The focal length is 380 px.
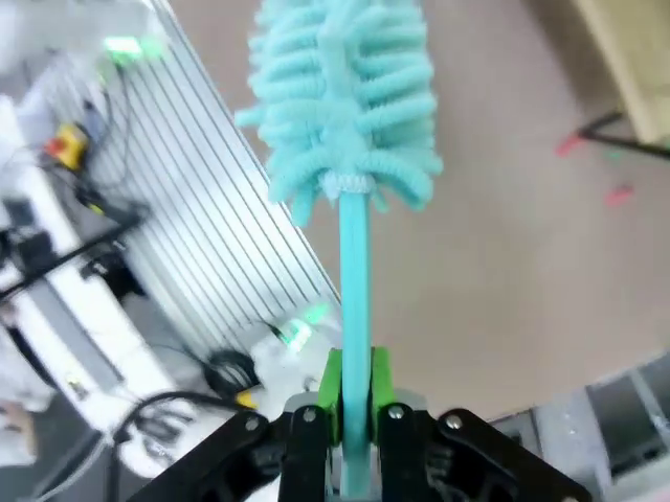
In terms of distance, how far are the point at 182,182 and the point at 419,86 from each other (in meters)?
0.68

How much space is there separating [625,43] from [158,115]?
746 millimetres

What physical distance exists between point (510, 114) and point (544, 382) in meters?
0.42

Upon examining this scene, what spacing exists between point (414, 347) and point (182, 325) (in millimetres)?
568

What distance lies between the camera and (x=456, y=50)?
387mm

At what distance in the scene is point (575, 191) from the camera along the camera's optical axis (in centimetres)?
41.2

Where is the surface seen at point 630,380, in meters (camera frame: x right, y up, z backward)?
(1.494, -0.611, -1.413)

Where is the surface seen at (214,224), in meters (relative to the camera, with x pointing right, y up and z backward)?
(-0.239, 0.069, -0.719)

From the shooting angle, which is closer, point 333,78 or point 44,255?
point 333,78

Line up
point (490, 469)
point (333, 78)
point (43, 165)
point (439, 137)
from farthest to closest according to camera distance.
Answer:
1. point (43, 165)
2. point (439, 137)
3. point (333, 78)
4. point (490, 469)

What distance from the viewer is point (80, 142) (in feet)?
2.21

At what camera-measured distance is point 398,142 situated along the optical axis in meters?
0.11

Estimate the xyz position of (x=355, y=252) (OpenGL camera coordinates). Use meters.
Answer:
(0.006, 0.002, -0.114)

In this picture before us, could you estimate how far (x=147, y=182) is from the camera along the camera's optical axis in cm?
71.5

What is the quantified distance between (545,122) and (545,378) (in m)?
0.39

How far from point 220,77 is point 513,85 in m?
0.39

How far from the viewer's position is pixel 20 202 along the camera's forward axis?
677mm

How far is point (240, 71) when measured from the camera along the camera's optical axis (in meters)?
0.46

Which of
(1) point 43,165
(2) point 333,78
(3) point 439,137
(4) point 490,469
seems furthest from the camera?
(1) point 43,165

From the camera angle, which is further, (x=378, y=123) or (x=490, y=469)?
(x=378, y=123)

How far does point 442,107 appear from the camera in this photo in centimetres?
41.8

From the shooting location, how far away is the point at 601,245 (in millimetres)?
426

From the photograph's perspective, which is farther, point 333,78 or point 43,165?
point 43,165
